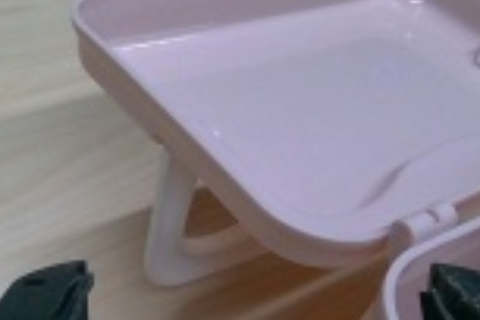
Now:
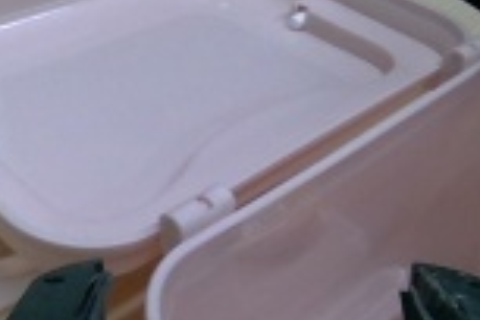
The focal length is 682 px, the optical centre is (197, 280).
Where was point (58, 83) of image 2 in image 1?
[271, 88]
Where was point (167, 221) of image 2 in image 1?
[401, 226]
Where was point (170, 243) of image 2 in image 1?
[402, 245]
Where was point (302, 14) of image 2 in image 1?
out of view
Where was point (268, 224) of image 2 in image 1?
[473, 243]
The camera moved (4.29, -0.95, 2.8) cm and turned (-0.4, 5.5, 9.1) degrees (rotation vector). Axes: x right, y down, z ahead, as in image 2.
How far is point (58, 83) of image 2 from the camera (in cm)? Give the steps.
Match in image 1: (271, 88)
Lens distortion: small
Corrected for the turn = (271, 88) rotated by (0.4, -5.5, -9.1) degrees = (174, 79)
Shift in x = 174 - 58 = 116 px
Pixels from centre = 174 - 197 = -23 px
Depth = (focal length * move right - pixels from centre * move ahead) / shift = (682 * 4.29 - (-23) * 2.8) / 116 = (2925.78 - (-64.4)) / 116 = 2990.18 / 116 = 25.8 cm
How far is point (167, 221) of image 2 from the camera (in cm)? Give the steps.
Match in image 1: (401, 226)
Lens distortion: small
Corrected for the turn = (401, 226) rotated by (0.4, -5.5, -9.1) degrees = (321, 197)
Shift in x = 321 - 167 = 154 px
Pixels from centre = 321 - 197 = 124 px
Depth = (focal length * move right - pixels from centre * move ahead) / shift = (682 * 4.29 - 124 * 2.8) / 154 = (2925.78 - 347.2) / 154 = 2578.58 / 154 = 16.7 cm
